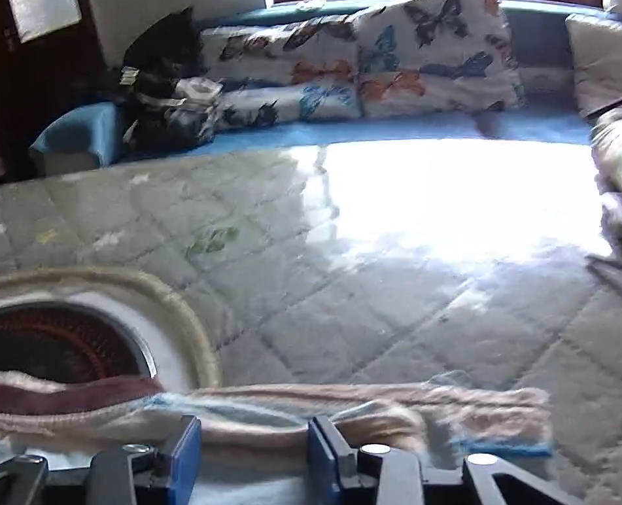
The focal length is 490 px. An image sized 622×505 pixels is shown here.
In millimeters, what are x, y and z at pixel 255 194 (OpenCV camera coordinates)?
(-42, -45, 368)

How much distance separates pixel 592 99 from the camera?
149.0cm

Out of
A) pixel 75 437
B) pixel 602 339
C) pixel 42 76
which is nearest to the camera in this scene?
pixel 75 437

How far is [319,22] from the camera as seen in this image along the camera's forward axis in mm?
1637

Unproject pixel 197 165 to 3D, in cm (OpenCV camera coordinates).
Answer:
(-10.5, -8.3, 44.1)

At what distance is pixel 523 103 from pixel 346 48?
664 mm

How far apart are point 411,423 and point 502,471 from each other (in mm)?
65

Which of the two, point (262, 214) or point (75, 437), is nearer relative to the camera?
point (75, 437)

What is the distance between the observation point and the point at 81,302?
278 mm

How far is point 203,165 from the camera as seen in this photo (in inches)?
17.27

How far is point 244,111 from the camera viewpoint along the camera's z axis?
5.187 ft

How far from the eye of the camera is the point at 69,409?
0.192 m

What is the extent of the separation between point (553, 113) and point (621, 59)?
0.398m

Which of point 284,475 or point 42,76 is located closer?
point 284,475

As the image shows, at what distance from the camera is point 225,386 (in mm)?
204

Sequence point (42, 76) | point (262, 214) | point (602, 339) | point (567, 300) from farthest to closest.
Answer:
point (42, 76) > point (262, 214) > point (567, 300) > point (602, 339)

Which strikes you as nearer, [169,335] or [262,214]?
[169,335]

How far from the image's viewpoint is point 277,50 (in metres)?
1.659

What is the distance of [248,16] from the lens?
5.751ft

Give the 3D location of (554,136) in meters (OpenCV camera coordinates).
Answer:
(0.759, -0.374, 1.338)

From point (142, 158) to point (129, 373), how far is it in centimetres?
130.8

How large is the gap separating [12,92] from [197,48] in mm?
1404

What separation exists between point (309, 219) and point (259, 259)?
2.10 inches
